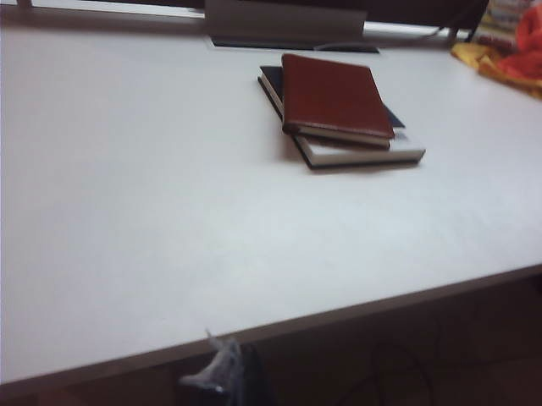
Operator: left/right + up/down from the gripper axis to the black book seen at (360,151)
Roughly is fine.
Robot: Move the gripper 11 cm to the right and 11 cm down.
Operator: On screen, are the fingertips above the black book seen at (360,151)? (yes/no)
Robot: No.
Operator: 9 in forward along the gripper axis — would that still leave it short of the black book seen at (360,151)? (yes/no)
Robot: yes
